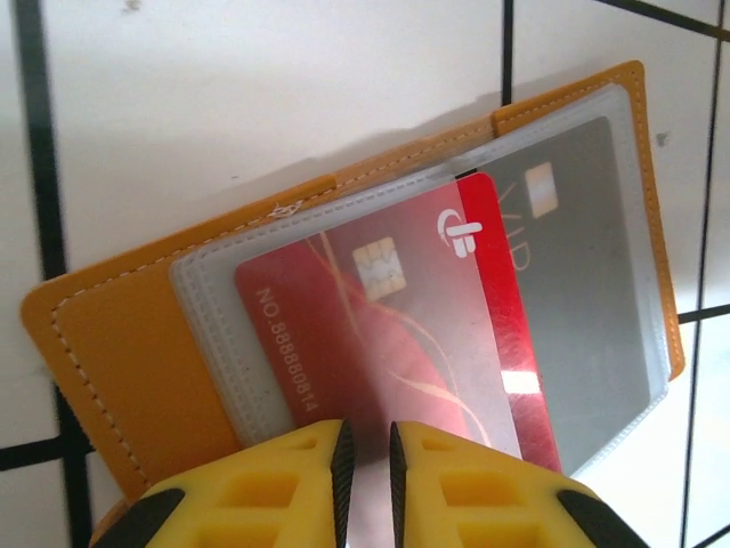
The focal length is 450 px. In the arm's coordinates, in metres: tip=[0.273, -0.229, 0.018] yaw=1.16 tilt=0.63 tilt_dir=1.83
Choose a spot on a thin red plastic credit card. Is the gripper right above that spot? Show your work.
Thin red plastic credit card: at (376, 331)
Spot straight below the gripper: (369, 441)
Error right in the image ≈ 0.001 m
Error up in the image ≈ 0.023 m
Image right, in the arm's axes = (cos(yaw), sin(yaw)) = (cos(1.16), sin(1.16)) = (0.399, 0.917)
Image up, in the arm's axes = (-sin(yaw), cos(yaw)) = (-0.917, 0.399)
Move = error right × image right + error up × image up = 0.001 × (0.399, 0.917) + 0.023 × (-0.917, 0.399) = (-0.021, 0.010) m
Target = tip + move = (0.273, -0.229) + (-0.021, 0.010) = (0.252, -0.219) m
Length of the move = √((-0.021)² + 0.010²) = 0.023 m
Lined up (within 0.02 m)? 0.023 ≥ 0.02, so no
